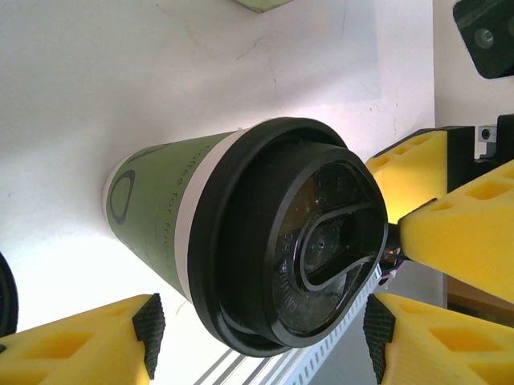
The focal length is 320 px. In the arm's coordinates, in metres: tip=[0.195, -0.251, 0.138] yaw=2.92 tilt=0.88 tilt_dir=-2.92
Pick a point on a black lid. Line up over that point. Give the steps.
Black lid: at (299, 236)
Where the gripper would land: (262, 309)
Error right in the picture ≈ 0.013 m
Error up in the picture ≈ 0.020 m
Picture right, in the arm's axes = (cos(yaw), sin(yaw)) = (cos(2.92), sin(2.92)) = (-0.976, 0.220)
Picture up, in the arm's axes = (-sin(yaw), cos(yaw)) = (-0.220, -0.976)
Move = error right * picture right + error up * picture up = 0.013 * (-0.976, 0.220) + 0.020 * (-0.220, -0.976) = (-0.017, -0.017) m
Goal = tip + move = (0.195, -0.251) + (-0.017, -0.017) = (0.178, -0.268) m
Length of the move = sqrt((-0.017)^2 + (-0.017)^2) = 0.024 m
Already lined up (within 0.02 m)? 0.024 >= 0.02, so no
